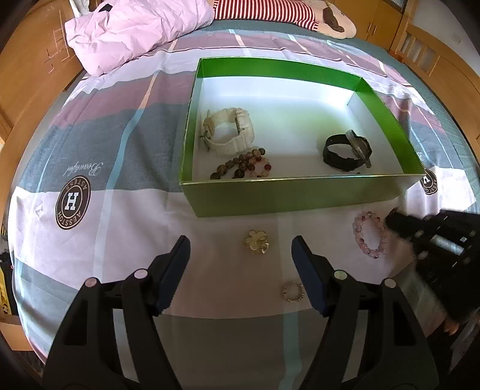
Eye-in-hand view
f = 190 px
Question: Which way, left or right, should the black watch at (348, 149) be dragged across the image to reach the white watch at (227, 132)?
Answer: left

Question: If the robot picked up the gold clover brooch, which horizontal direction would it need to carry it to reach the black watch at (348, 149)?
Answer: right

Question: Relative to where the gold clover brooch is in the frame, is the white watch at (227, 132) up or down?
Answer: up

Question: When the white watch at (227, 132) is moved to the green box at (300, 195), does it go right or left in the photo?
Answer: right

